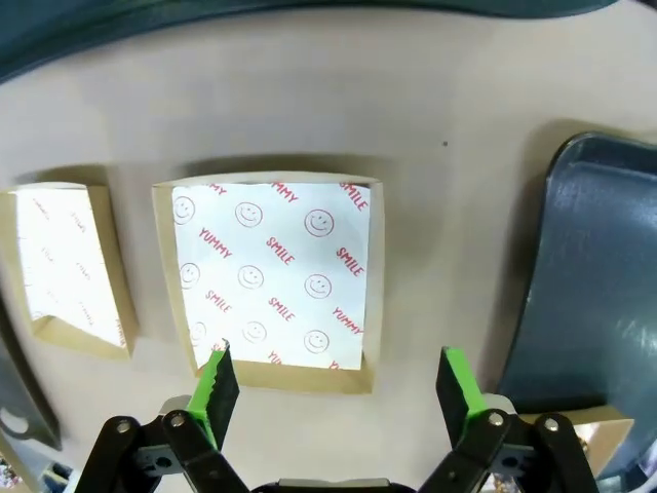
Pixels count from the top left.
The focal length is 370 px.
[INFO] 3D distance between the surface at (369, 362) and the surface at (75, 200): 24.8cm
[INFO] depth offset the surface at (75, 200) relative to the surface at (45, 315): -5.1cm
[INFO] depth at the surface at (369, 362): 24.7cm
